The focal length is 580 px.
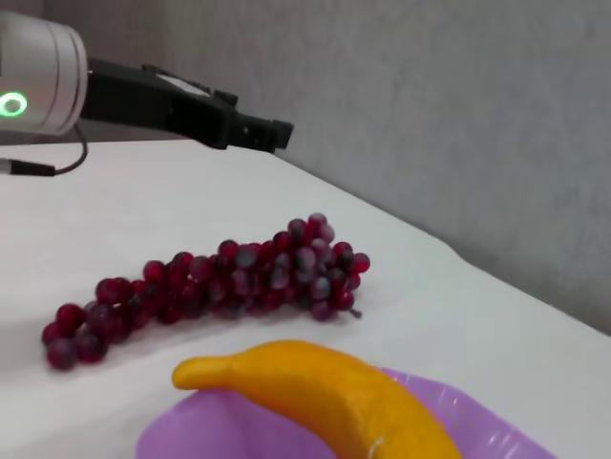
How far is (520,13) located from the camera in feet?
2.012

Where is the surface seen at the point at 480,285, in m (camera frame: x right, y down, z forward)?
(0.179, 0.058, 0.615)

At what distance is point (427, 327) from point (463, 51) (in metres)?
0.336

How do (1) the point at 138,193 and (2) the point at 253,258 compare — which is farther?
(1) the point at 138,193

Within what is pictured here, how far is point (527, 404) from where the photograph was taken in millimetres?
437

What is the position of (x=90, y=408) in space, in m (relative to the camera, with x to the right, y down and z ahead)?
(-0.129, 0.104, 0.340)

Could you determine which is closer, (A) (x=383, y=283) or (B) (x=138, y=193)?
(A) (x=383, y=283)

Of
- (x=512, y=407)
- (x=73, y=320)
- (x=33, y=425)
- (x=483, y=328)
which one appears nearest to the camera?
(x=33, y=425)

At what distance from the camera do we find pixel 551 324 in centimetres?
56.5

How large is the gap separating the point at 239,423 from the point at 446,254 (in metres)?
0.406

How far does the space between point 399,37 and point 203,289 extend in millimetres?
442

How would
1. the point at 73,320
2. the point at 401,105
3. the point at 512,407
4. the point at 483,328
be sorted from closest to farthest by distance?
the point at 73,320, the point at 512,407, the point at 483,328, the point at 401,105

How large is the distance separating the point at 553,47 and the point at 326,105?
1.060 feet

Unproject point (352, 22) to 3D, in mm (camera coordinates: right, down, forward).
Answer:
(54, -277, 773)

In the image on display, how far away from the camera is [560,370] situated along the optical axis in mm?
493

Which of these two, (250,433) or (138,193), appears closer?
(250,433)

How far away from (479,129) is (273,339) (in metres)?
0.372

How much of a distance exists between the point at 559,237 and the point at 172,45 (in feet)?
2.560

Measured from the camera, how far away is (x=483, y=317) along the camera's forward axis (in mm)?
551

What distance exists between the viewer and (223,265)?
443 millimetres

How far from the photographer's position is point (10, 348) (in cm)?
37.4

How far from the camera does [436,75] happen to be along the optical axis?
2.279ft

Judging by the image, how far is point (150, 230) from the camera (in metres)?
0.570
